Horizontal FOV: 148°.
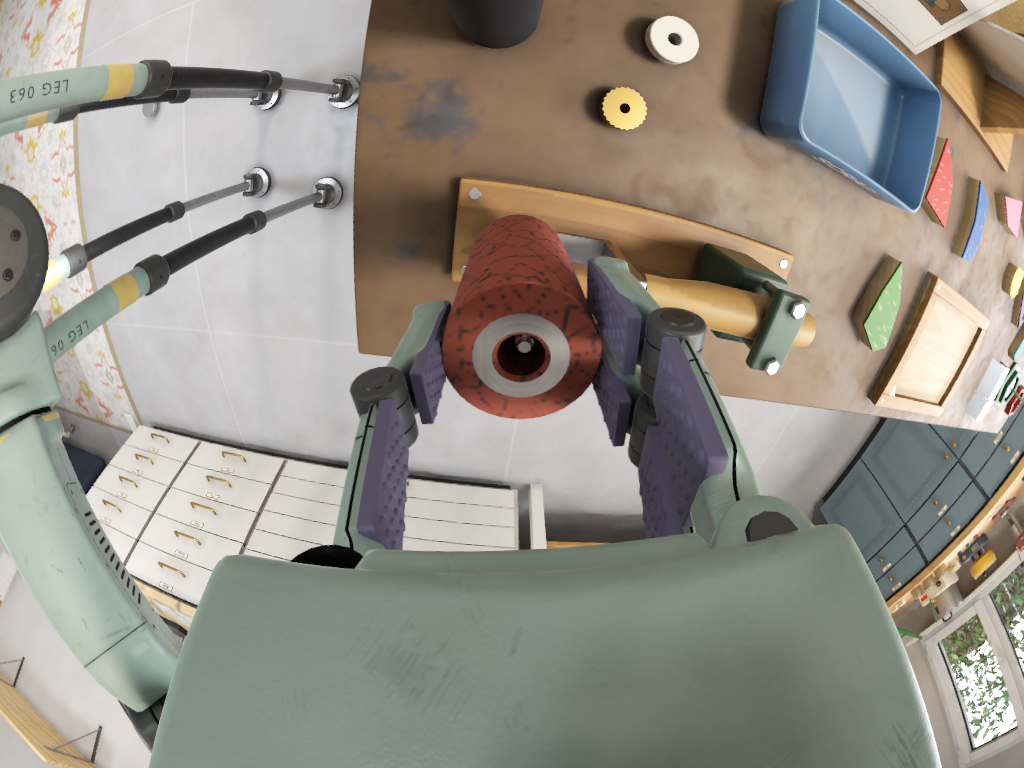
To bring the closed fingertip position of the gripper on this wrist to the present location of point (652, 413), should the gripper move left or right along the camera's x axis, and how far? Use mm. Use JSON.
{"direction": "right", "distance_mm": 34}

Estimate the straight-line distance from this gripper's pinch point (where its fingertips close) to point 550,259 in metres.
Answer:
0.030

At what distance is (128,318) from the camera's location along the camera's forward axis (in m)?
1.138

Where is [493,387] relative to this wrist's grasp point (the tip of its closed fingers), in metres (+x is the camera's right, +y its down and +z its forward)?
(-0.009, 0.015, -0.002)

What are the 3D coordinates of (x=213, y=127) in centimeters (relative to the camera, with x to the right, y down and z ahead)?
(-91.9, -79.0, 78.9)

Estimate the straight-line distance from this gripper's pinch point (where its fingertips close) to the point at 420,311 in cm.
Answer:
3.6

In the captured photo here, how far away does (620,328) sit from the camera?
0.328ft

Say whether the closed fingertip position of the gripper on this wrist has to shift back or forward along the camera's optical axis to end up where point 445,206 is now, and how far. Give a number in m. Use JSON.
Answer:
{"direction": "forward", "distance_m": 0.110}

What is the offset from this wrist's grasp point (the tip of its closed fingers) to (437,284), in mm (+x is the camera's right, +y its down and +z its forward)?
(-56, -56, 142)

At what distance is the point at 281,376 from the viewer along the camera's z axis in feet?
4.344

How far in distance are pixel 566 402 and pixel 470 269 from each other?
58 mm

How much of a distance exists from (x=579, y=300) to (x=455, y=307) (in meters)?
0.037

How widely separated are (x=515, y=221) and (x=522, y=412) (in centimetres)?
9.4

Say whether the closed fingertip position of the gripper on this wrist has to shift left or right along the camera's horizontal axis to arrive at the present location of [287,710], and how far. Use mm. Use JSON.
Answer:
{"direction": "left", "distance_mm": 24}

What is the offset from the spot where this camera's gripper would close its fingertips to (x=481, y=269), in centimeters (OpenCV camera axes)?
(-1.3, -2.3, -0.3)

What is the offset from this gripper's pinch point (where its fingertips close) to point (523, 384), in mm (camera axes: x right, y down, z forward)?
(1, 14, -3)

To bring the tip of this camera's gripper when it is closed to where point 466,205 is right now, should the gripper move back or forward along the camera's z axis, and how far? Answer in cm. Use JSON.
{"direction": "forward", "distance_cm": 9.7}

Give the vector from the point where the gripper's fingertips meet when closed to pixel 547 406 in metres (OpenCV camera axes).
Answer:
(0.009, 0.022, 0.002)

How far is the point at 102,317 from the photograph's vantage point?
0.973 feet

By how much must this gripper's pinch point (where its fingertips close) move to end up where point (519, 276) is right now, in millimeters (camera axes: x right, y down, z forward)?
(-1, -16, -20)
